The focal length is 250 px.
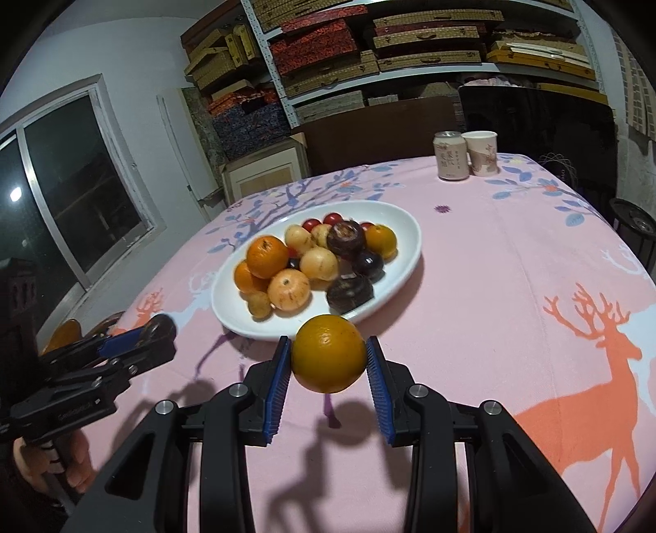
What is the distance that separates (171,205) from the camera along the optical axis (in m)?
1.272

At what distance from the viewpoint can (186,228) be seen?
4.545ft

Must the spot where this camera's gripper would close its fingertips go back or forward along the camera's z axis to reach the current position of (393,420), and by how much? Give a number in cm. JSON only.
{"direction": "back", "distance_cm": 6.4}

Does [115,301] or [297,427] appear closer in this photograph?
[297,427]

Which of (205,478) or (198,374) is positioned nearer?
(205,478)

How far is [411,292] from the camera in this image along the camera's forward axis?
0.238 m

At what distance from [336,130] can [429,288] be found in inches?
49.43

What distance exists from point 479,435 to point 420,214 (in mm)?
340

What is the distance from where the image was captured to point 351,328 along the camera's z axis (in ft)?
0.383

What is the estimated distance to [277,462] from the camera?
0.145m

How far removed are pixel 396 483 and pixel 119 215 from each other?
5.333ft

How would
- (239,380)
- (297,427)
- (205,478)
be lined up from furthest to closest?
(239,380), (297,427), (205,478)

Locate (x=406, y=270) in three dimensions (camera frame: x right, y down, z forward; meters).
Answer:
(0.065, -0.007, 0.207)

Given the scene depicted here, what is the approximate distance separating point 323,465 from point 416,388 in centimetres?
11.4

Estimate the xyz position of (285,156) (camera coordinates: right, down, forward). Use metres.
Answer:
(-0.253, -0.708, 1.309)

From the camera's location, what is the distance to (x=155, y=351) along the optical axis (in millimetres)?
143

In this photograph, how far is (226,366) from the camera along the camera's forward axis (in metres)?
0.235

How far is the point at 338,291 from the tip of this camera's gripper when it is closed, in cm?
9.9

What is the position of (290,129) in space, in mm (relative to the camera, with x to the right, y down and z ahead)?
(-235, -907, 1319)

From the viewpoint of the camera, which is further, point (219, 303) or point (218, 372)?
point (219, 303)

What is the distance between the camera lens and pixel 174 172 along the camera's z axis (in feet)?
4.085

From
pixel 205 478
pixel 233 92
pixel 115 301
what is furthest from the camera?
pixel 233 92

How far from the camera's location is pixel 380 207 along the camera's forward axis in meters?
0.333

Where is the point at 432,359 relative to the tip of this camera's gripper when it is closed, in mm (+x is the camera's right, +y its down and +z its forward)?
(78, 25, 47)

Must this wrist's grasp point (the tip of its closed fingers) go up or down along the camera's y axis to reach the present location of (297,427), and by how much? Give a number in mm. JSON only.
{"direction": "down", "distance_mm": 74}

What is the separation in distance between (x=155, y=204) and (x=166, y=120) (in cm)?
56.9

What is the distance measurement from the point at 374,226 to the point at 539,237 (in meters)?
0.211
